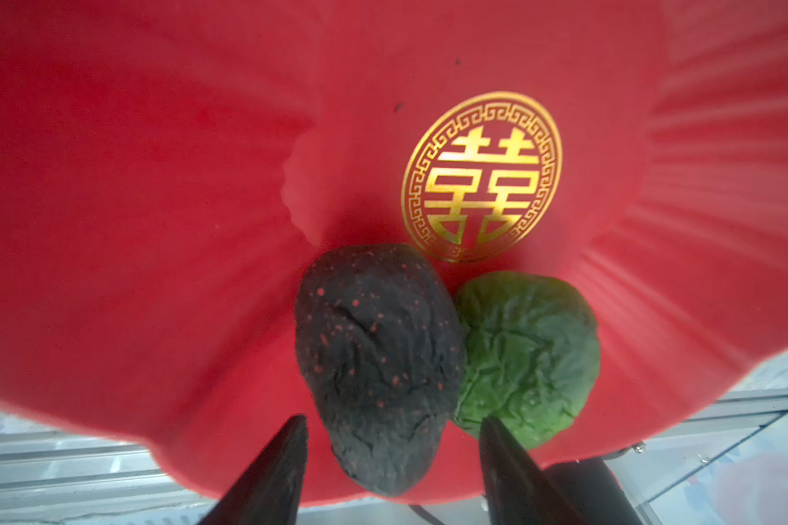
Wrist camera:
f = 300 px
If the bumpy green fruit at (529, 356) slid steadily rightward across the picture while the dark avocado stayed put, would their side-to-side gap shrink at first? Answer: no
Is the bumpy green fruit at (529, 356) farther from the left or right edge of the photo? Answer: left
